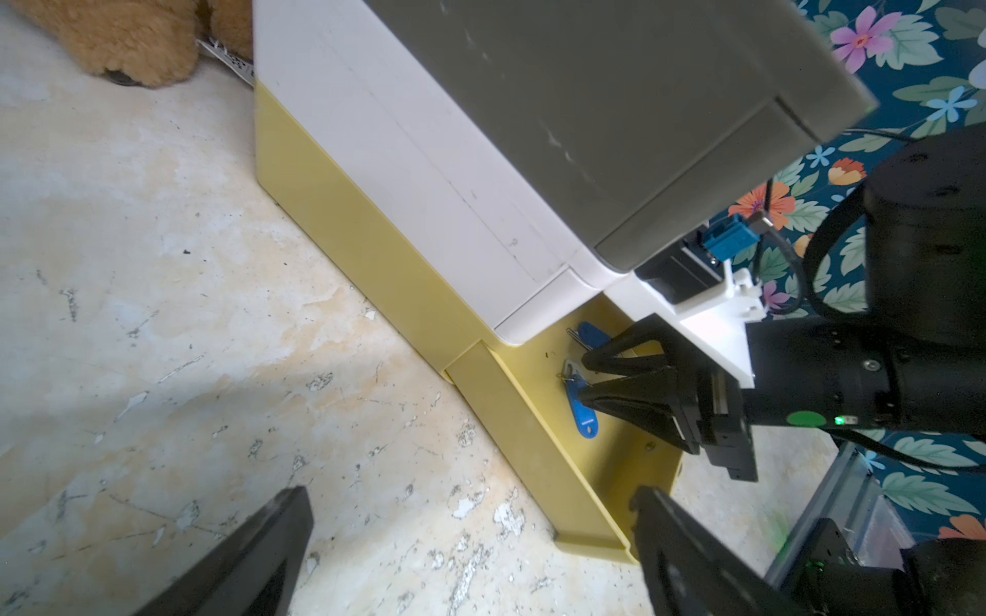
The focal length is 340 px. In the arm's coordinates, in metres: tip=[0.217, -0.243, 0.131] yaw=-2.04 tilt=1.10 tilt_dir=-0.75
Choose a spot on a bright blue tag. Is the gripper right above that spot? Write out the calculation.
Bright blue tag: at (584, 418)
Where the gripper would land: (370, 521)
Gap right in the image ~ 0.153 m
Gap up in the image ~ 0.067 m
Image right, in the arm's axes = (cos(yaw), sin(yaw)) = (cos(-2.04), sin(-2.04)) = (-0.452, -0.892)
Image up, in the arm's axes = (-sin(yaw), cos(yaw)) = (0.892, -0.452)
Move = gap right * image right + gap up * image up = 0.153 * (-0.452, -0.892) + 0.067 * (0.892, -0.452) = (-0.009, -0.167) m
Target = tip + move = (0.217, -0.243) + (-0.009, -0.167) = (0.208, -0.410) m
Distance to move = sqrt((-0.009)**2 + (-0.167)**2) = 0.167 m
Lined up (within 0.02 m)? 0.167 >= 0.02, so no
